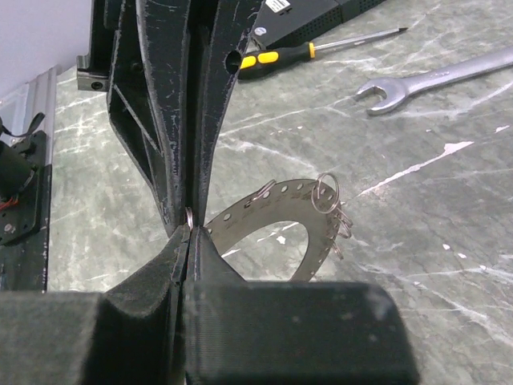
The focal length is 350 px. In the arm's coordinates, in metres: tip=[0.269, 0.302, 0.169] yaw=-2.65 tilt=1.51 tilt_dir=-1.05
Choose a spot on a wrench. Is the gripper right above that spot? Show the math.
Wrench: pixel (446, 74)
Going straight down, the gripper lands at: (276, 328)
Error right in the picture ≈ 0.188 m
Error up in the picture ≈ 0.207 m
Picture right, in the arm's axes = (cos(yaw), sin(yaw)) = (cos(-2.65), sin(-2.65)) = (-0.882, -0.472)
Picture up, in the arm's axes = (-sin(yaw), cos(yaw)) = (0.472, -0.882)
Move = error right · picture right + error up · picture up = 0.188 · (-0.882, -0.472) + 0.207 · (0.472, -0.882) = (-0.068, -0.271) m
Goal = tip + move = (0.269, 0.302) + (-0.068, -0.271) = (0.201, 0.031) m
Distance to move = √((-0.068)² + (-0.271)²) = 0.279 m
Lined up (within 0.02 m)? 0.279 ≥ 0.02, so no
